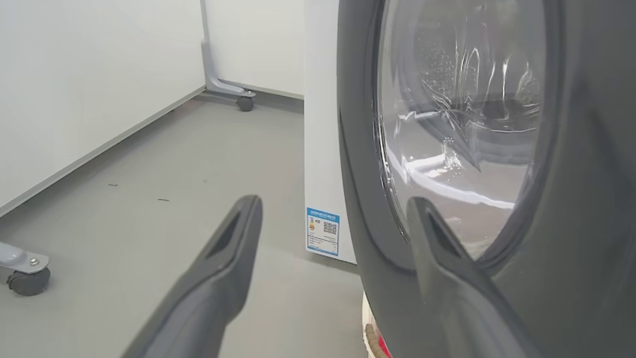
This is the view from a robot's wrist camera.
> Tell me how far into the scene the surface at 1,50 sits, measured from the camera. I need it in cm. Leave out the unit.
71
> So is the surface at 216,37 further from the camera than 60cm, would you say?
yes
> Compare the depth of the surface at 148,29 and the surface at 327,51. Which is farther?
surface at 148,29
> Distance of the surface at 328,49 from the lens (cm)? Leave out the unit.
46
> In this image, is the surface at 236,16 over 300cm away from the camera?
no
> What's the distance to the surface at 215,48 from the camera position (cm)? Leave out the unit.
126
